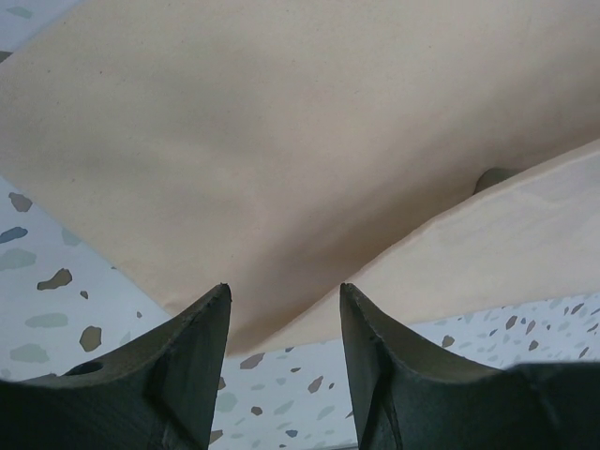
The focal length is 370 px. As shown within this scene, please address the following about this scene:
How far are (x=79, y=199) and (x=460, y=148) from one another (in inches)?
9.62

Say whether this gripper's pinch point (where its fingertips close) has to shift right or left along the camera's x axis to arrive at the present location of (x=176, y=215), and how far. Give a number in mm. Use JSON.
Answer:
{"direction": "left", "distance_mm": 67}

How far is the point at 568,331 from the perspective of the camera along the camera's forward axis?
0.456 m

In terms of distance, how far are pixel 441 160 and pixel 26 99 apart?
0.797 feet

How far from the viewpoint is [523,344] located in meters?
0.429

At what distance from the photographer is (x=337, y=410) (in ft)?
1.163

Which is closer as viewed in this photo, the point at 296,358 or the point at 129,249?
the point at 129,249

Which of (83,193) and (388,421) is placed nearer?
(388,421)

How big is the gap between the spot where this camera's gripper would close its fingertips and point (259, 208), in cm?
9.0

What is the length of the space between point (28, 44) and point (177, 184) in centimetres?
8.7

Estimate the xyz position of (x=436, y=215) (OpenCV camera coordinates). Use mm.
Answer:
(100, -10, 279)

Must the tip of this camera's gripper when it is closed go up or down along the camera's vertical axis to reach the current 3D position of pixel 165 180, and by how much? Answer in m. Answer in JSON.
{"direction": "up", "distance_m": 0.051}

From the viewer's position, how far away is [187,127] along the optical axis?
7.57 inches

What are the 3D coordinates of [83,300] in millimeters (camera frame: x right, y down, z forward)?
(-132, 43, 215)

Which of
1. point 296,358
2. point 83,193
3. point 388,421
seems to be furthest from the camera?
point 296,358

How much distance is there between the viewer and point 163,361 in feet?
0.249

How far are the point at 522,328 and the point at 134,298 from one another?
1.327 feet

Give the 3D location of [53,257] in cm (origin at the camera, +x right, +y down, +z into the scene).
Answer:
(-13.8, 1.6, 19.8)

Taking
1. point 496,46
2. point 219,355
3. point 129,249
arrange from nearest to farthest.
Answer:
1. point 219,355
2. point 129,249
3. point 496,46

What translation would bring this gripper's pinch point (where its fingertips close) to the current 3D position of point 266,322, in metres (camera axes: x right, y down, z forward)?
(-0.021, 0.045, 0.124)

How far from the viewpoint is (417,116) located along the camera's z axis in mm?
237

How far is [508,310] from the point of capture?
0.384 meters

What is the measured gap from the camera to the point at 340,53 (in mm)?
202

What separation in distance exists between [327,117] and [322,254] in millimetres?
96

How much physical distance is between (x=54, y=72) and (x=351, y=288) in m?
0.161

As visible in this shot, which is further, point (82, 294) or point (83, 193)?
point (82, 294)

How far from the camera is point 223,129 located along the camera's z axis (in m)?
0.199
